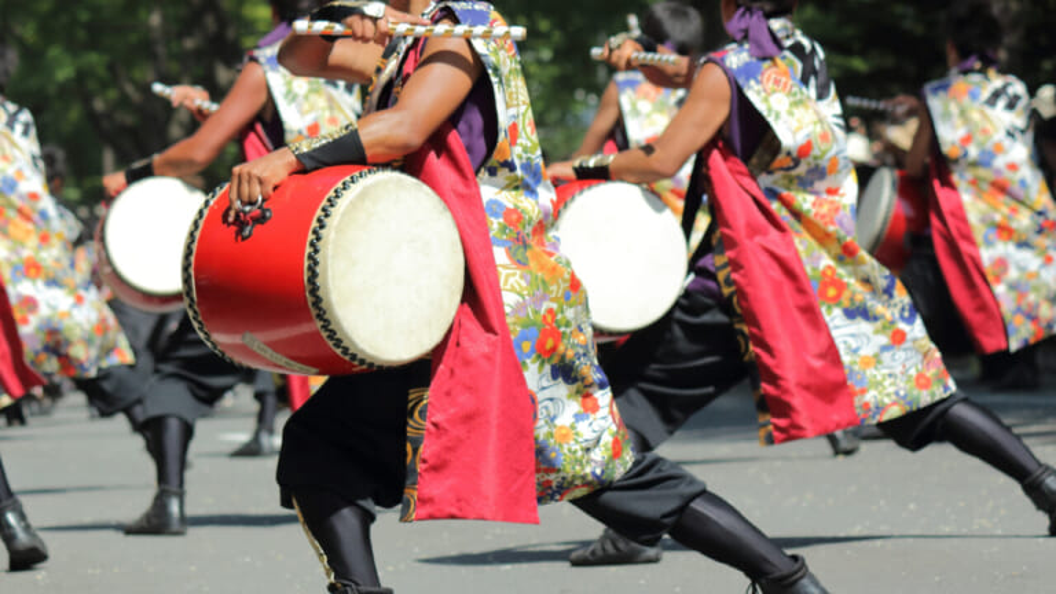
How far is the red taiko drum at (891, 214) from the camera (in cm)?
1428.9
